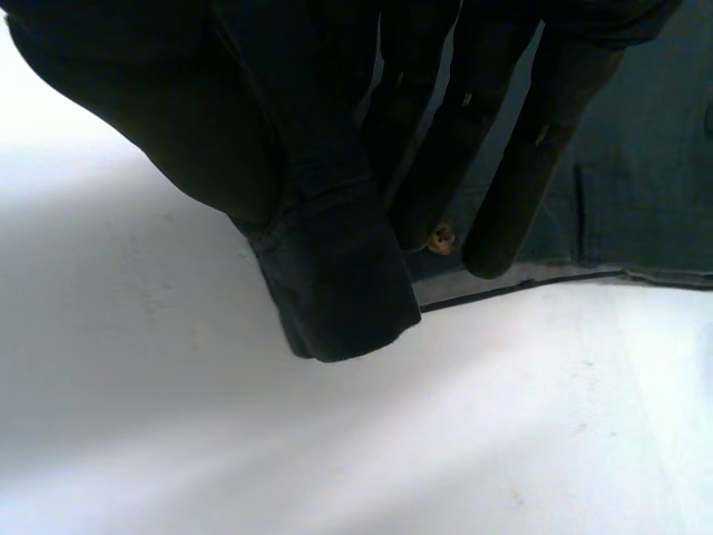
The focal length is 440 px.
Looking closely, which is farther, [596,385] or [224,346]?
[596,385]

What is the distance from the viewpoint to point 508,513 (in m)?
0.206

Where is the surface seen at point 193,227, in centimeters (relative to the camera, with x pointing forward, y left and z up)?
(16.9, 6.2, 1.4)

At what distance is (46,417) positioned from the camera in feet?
0.506

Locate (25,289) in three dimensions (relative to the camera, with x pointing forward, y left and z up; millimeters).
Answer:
(155, 117, -9)

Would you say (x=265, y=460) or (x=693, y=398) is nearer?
(x=265, y=460)

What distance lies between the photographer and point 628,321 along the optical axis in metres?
0.256

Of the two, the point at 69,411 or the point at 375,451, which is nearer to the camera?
the point at 69,411

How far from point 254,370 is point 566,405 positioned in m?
0.163

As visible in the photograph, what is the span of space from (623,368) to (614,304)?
36 mm

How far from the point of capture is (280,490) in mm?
174

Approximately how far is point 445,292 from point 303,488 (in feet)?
0.345

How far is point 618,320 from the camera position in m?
0.252

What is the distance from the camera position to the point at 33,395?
0.154 meters

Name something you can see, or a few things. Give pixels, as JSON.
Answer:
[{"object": "small brass button", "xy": [442, 236]}]

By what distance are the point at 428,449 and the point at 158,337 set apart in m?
0.123

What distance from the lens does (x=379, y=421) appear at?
18.7 cm

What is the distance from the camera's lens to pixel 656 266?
0.261m
